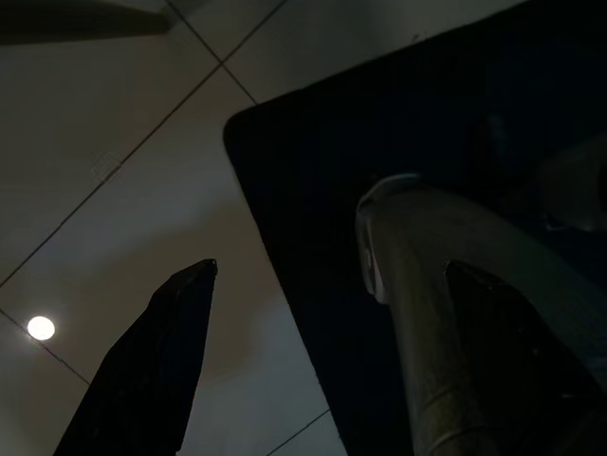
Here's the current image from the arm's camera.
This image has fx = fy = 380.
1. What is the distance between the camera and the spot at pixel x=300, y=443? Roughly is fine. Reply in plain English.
The spot at pixel x=300, y=443 sits about 730 millimetres away.
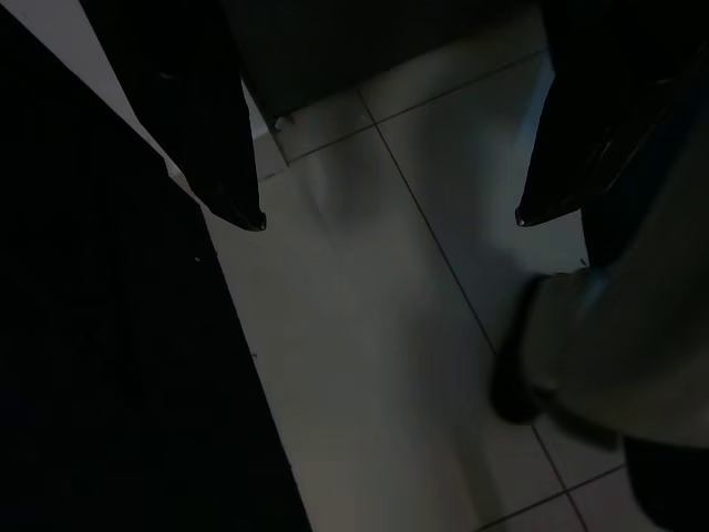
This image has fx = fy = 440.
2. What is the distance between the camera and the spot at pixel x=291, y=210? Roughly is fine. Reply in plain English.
The spot at pixel x=291, y=210 sits about 647 millimetres away.
